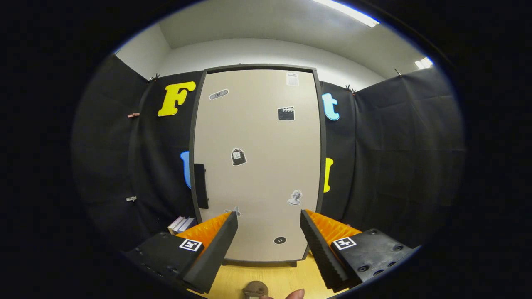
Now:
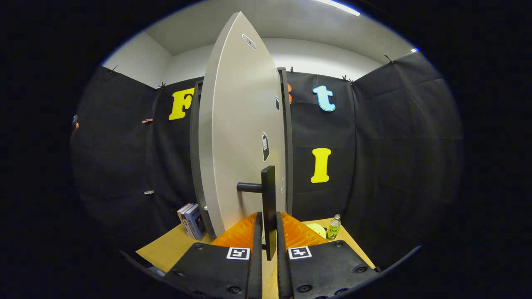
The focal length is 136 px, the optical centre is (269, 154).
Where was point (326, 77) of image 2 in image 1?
[331, 85]
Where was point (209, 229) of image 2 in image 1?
hidden
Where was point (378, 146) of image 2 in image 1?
[377, 157]
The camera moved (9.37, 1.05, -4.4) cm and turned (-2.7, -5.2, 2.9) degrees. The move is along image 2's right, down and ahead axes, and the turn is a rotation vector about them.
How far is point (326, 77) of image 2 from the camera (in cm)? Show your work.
Match in image 1: (331, 85)
Lens distortion: too large to triangulate
Depth ≈ 92.4 cm
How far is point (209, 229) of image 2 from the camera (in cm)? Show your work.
Match in image 1: hidden, so can't triangulate
Depth ≈ 49.1 cm
